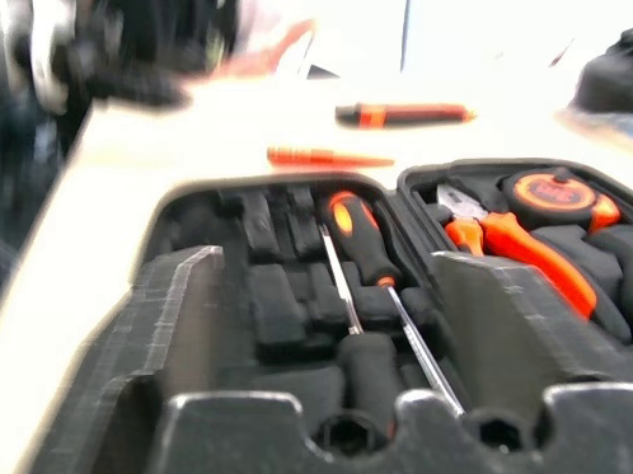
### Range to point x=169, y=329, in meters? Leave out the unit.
0.068

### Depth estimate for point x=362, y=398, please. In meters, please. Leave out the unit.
0.184

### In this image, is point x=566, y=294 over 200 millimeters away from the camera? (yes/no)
Yes

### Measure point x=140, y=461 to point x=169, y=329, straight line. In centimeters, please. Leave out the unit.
1.9

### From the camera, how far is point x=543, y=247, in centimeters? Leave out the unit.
26.1

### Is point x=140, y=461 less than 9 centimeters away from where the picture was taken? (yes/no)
Yes

